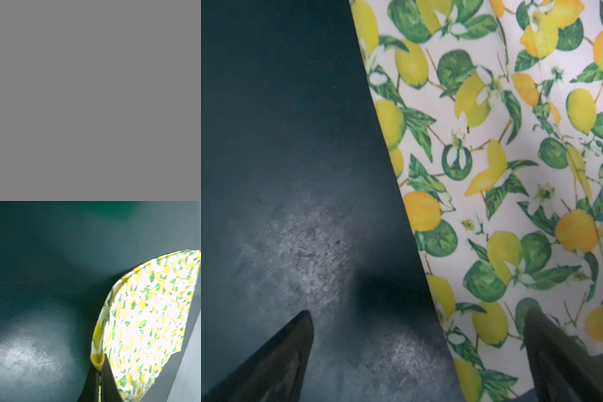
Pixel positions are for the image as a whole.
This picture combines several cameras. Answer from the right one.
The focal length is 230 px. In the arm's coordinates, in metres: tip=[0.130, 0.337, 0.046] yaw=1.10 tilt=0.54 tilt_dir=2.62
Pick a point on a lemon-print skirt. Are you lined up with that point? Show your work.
Lemon-print skirt: pixel (557, 157)
Where the gripper would land: (411, 293)
Offset right in the picture ≈ 0.086 m
Offset up in the picture ≈ 0.074 m
Picture right, in the arm's axes = (cos(yaw), sin(yaw)) = (cos(1.10), sin(1.10)) = (0.454, 0.891)
Picture up, in the arm's axes = (-sin(yaw), cos(yaw)) = (-0.891, 0.454)
Move = offset right · picture right + offset up · picture up = 0.086 · (0.454, 0.891) + 0.074 · (-0.891, 0.454) = (-0.027, 0.110) m
Goal = tip + move = (0.130, 0.337) + (-0.027, 0.110) = (0.103, 0.447) m
Length of the move = √((-0.027)² + 0.110²) = 0.113 m
Lined up (within 0.02 m)? 0.113 ≥ 0.02, so no
